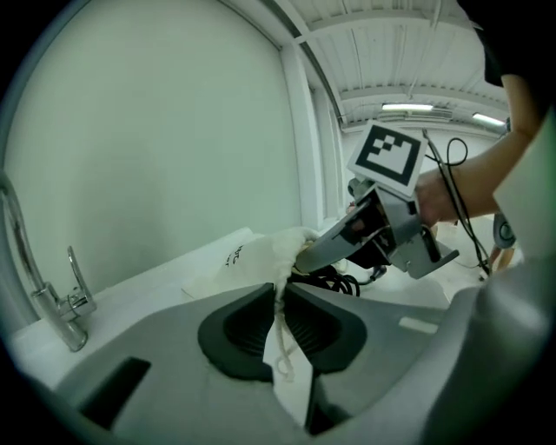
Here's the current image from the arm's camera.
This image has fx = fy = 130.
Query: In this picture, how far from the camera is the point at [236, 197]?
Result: 22.9 inches.
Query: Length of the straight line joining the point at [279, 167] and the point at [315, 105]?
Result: About 69.4 inches, straight-line.
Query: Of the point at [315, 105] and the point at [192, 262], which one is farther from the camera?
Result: The point at [315, 105] is further away.
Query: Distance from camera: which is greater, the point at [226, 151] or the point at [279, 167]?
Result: The point at [279, 167] is deeper.
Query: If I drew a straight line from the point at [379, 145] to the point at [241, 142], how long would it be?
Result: They're about 25.3 inches apart.
